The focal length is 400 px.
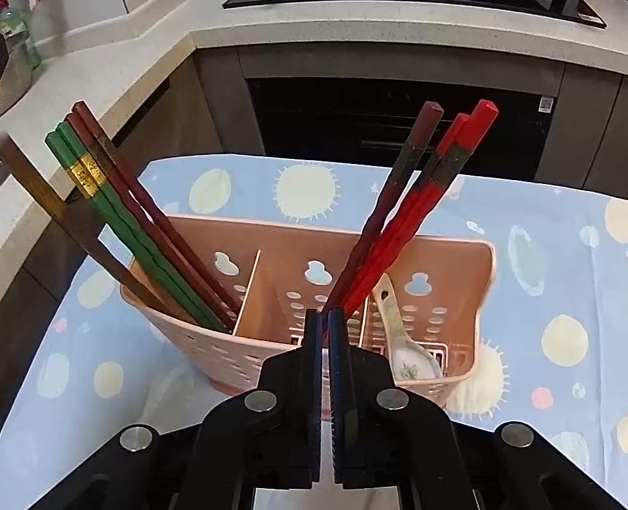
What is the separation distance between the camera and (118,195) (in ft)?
0.624

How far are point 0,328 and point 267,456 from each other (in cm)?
47.0

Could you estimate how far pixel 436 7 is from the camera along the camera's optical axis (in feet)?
1.842

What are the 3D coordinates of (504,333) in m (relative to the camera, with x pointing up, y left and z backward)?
(-0.067, -0.154, -0.297)

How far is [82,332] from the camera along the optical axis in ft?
1.120

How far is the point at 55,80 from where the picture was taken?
620 mm

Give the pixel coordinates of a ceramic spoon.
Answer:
(407,351)

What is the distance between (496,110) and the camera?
0.431 ft

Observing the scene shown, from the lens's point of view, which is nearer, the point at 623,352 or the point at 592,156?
the point at 623,352

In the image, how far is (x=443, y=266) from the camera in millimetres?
203

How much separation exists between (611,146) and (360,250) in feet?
2.369

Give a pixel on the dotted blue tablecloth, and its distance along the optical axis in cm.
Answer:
(613, 306), 28.8 cm

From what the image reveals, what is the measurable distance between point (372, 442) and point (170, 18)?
0.877 m

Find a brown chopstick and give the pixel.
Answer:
(61, 215)

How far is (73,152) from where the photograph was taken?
16.6cm

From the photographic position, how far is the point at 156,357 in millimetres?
321

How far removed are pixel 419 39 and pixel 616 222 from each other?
1.351 ft

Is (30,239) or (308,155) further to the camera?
(308,155)

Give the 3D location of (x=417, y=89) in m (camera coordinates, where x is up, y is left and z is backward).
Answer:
(0.291, -0.183, -0.645)

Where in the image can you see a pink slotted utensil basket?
(221, 351)
